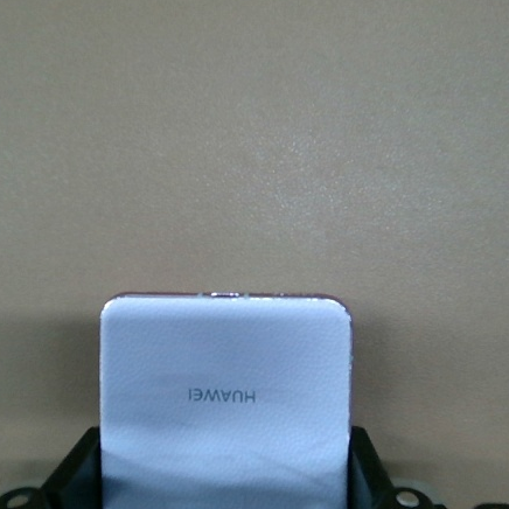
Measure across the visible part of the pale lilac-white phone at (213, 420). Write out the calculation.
Real span ≈ 7.0 cm
Edges: (100, 420), (349, 420)
Span in the image = 349 − 100 = 249 px
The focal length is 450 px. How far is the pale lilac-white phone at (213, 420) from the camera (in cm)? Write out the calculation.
Depth = focal length × real span ÷ span in the image = 450 × 7.0 ÷ 249 = 12.7 cm
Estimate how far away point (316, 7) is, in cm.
14.5
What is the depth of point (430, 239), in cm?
14.5
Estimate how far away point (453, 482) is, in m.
0.145
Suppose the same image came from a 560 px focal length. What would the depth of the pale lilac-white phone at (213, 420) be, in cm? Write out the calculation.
Depth = focal length × real span ÷ span in the image = 560 × 7.0 ÷ 249 = 15.7 cm
